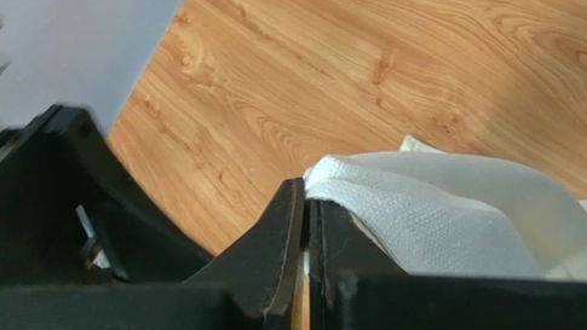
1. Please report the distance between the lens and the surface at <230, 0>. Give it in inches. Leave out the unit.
25
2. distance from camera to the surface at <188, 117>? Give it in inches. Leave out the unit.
25
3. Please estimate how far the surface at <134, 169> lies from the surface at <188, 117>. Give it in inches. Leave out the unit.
4
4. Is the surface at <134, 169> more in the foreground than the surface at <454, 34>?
nope
